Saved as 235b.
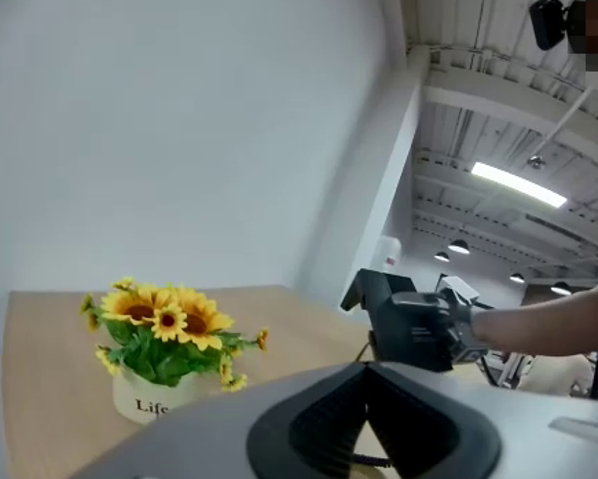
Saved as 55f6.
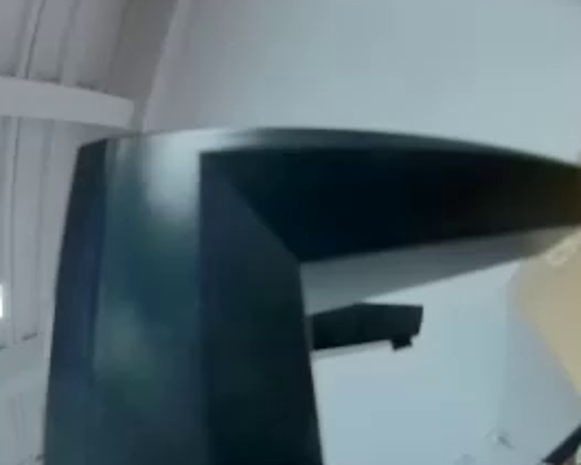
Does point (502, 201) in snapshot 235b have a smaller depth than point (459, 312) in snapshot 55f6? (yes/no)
no
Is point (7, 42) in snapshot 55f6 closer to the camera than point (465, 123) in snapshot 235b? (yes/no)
yes
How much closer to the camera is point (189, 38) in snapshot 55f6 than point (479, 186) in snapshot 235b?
79 cm
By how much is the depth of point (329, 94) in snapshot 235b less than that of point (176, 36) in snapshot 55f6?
60 cm
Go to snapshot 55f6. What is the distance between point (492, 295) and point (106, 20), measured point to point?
approximately 206 cm
